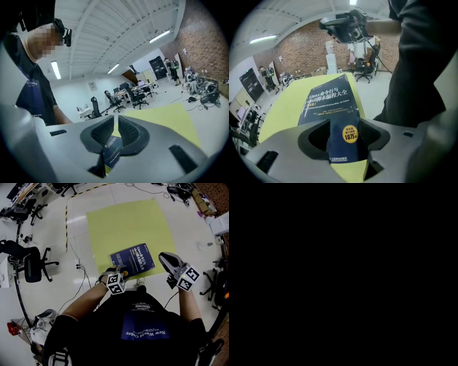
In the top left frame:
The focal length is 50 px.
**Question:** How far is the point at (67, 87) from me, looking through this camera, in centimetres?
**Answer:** 264 cm.

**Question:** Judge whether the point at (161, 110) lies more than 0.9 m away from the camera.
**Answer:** No.

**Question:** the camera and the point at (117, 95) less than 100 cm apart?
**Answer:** No.

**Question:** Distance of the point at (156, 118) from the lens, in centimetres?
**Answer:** 34 cm.

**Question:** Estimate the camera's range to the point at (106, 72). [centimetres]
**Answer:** 487 cm.

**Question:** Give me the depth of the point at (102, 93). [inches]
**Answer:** 158 in.

